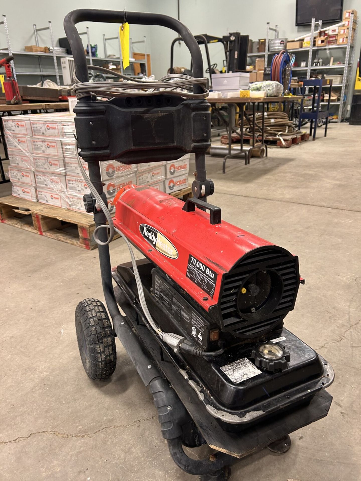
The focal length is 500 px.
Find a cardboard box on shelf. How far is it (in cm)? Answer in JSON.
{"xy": [230, 81], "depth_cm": 475.8}
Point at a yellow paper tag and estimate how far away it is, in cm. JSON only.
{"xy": [124, 43], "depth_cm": 162.3}
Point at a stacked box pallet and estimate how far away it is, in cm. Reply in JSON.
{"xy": [62, 168], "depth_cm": 290.7}
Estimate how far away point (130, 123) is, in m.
1.553
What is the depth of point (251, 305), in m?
1.448
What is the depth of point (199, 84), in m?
1.610
